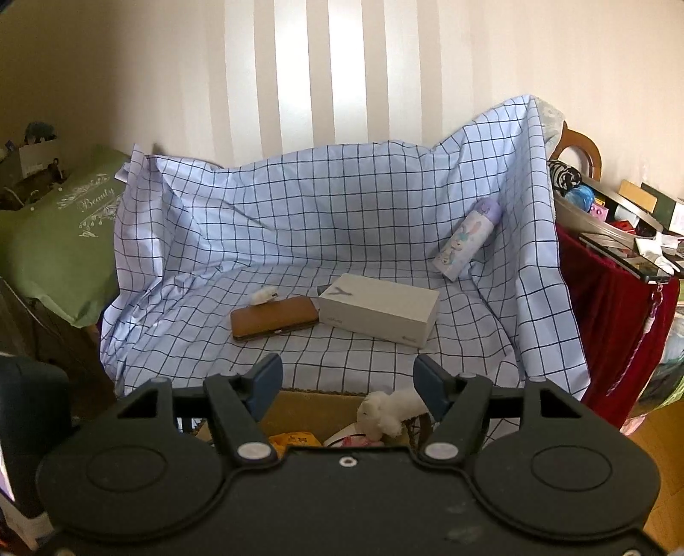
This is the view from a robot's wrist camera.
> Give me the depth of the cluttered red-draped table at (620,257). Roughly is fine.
It's 0.31 meters away.
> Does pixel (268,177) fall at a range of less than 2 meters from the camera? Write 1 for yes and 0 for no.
1
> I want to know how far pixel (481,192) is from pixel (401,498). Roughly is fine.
About 0.69 meters, straight-line.
